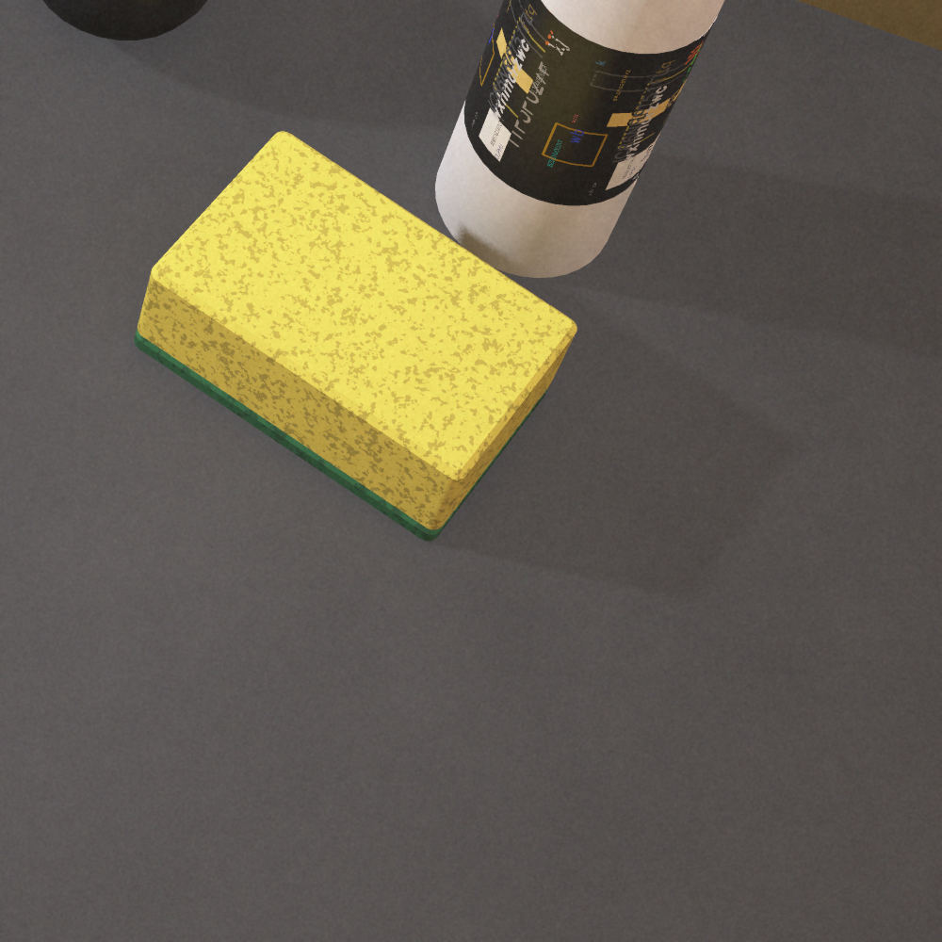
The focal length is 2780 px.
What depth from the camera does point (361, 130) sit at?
90.9 cm

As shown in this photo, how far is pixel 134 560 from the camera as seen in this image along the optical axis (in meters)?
0.808

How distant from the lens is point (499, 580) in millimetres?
834

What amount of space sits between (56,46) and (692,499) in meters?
0.251

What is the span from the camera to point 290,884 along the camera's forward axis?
0.768m

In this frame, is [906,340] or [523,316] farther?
[906,340]

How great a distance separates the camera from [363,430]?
81.0 centimetres

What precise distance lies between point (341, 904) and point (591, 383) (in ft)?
0.651

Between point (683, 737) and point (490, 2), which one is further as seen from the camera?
point (490, 2)

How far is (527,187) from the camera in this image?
0.857 metres

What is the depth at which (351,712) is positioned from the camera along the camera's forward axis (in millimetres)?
800

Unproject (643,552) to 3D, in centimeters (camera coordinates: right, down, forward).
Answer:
(5.3, 2.5, 85.2)

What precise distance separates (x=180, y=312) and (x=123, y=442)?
4.3 centimetres

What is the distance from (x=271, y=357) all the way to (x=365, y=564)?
6.8 cm

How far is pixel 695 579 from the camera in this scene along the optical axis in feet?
2.793

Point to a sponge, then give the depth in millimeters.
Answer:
(352, 333), 818 millimeters

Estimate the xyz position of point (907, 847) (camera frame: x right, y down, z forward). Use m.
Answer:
(0.129, 0.111, 0.822)

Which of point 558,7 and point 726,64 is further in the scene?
point 726,64
